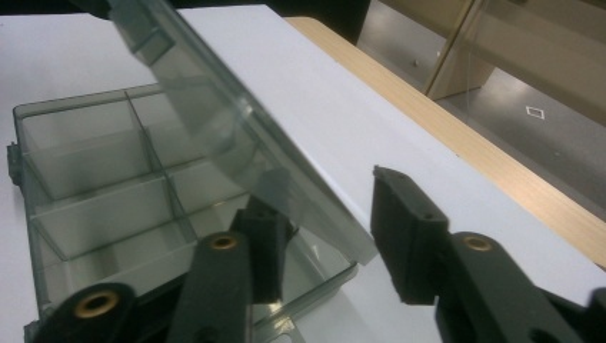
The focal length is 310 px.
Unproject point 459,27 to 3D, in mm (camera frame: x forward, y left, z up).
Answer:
(1362, -693, 634)

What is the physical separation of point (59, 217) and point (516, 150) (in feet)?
5.724

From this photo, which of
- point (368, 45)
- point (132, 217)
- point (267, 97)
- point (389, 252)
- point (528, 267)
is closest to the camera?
point (389, 252)

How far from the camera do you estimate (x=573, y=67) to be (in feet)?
3.667

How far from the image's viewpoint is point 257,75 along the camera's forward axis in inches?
13.83

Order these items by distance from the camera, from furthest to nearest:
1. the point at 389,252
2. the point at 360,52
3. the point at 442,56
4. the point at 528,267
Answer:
the point at 442,56 → the point at 360,52 → the point at 528,267 → the point at 389,252

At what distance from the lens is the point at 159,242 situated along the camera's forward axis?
7.42 inches

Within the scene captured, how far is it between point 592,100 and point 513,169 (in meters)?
1.129

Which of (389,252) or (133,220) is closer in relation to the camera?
(389,252)

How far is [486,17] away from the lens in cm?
130.6

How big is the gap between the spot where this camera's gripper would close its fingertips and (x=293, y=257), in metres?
0.099

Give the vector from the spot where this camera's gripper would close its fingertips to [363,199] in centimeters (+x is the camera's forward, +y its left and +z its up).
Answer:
(13.4, -4.0, -1.6)

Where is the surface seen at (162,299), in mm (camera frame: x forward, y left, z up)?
(63, 29, -26)

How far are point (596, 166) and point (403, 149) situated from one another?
1761 mm

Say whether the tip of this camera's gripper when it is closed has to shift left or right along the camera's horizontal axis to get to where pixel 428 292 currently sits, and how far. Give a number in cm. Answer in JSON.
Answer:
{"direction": "right", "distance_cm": 2.2}

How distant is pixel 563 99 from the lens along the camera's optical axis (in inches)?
46.26

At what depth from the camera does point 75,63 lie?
30.8 cm

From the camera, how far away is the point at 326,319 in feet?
0.579

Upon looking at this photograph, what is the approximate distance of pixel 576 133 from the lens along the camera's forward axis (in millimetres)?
1678

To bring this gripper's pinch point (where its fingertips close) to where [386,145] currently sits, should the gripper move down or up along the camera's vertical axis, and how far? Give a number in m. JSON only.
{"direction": "up", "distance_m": 0.032}

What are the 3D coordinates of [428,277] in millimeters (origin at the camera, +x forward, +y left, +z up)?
(74, -30, -25)

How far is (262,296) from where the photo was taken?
0.076 m

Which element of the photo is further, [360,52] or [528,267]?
[360,52]

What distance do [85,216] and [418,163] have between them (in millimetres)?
257

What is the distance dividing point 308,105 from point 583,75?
50.80 inches

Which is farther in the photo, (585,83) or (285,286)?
(585,83)

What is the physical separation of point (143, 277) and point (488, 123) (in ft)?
5.940
